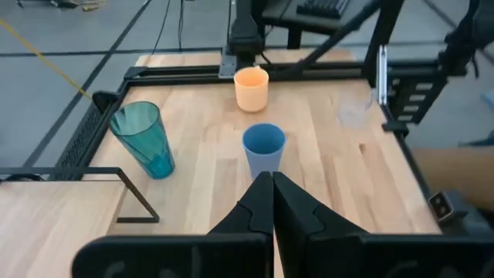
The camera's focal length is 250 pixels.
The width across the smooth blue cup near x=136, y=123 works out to 0.075 m.
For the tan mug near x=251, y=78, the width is 0.080 m.
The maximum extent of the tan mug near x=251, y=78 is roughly 0.114 m.
